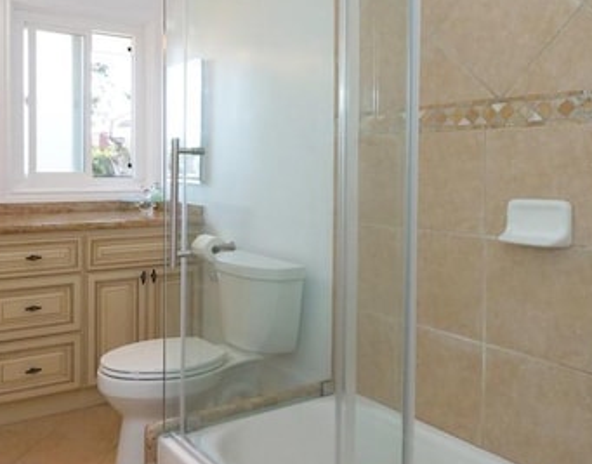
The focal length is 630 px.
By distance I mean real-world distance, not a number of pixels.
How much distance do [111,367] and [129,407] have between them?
0.48 ft

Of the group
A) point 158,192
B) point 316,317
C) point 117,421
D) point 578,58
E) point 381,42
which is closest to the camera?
point 381,42

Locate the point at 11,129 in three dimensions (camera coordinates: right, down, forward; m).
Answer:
(-1.40, -0.51, 3.06)

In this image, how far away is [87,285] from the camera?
2782mm

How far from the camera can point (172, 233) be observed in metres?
1.95

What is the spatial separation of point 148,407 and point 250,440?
505 mm

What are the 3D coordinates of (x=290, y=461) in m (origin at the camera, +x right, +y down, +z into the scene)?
(-0.02, 0.60, 1.66)

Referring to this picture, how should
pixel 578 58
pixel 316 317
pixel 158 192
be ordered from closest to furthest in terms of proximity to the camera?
1. pixel 578 58
2. pixel 316 317
3. pixel 158 192

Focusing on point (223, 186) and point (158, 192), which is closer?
point (223, 186)

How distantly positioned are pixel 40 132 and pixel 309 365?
2073mm

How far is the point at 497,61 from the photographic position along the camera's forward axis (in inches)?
64.9

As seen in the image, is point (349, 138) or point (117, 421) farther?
point (117, 421)

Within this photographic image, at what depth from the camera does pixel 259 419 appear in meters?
1.84

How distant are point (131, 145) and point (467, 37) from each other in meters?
2.23

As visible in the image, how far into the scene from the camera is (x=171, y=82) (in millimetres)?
2009

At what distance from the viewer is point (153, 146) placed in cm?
351

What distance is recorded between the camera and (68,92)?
3292 mm

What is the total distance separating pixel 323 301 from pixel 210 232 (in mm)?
425

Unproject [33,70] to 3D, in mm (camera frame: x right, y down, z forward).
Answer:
(-1343, -826, 3176)

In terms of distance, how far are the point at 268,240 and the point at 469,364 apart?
0.69 m

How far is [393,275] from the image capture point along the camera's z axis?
1.07m

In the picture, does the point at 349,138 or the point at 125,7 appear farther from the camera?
the point at 125,7

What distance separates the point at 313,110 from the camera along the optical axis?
184cm
